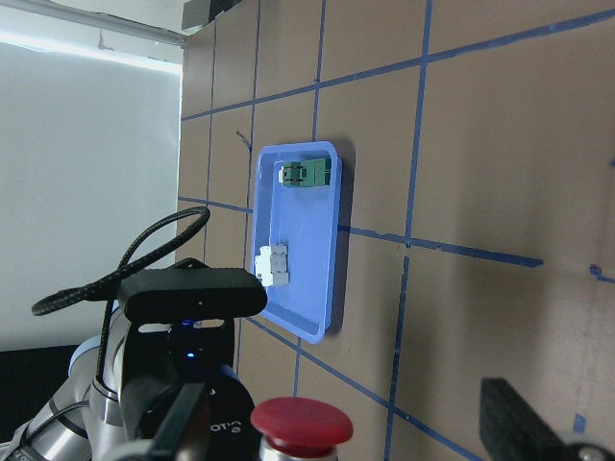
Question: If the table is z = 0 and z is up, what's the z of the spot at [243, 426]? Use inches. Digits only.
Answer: 13.5

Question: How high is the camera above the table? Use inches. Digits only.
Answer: 18.0

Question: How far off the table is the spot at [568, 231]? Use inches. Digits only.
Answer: 0.0

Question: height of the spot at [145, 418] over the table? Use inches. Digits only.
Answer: 15.4

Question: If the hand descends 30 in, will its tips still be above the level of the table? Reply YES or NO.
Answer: NO

